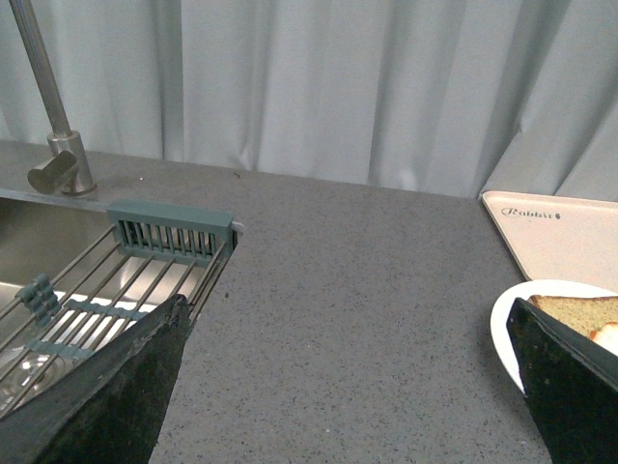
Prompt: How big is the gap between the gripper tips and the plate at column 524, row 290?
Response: I'd put it at 40.2cm.

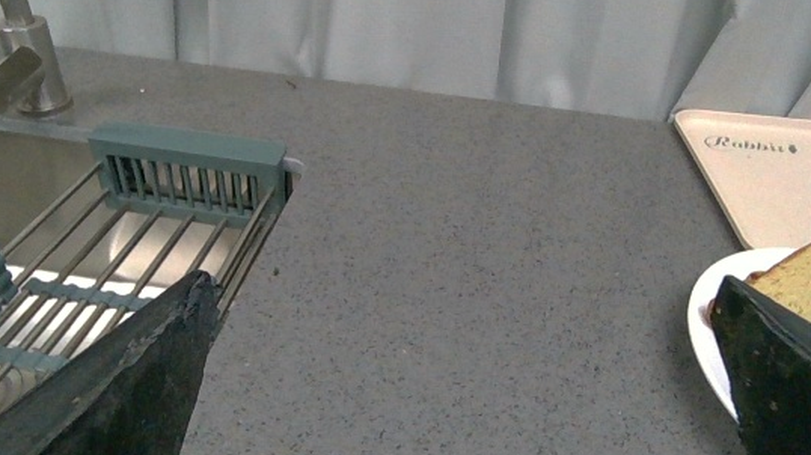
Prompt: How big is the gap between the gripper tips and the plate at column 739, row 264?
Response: I'd put it at 39.9cm.

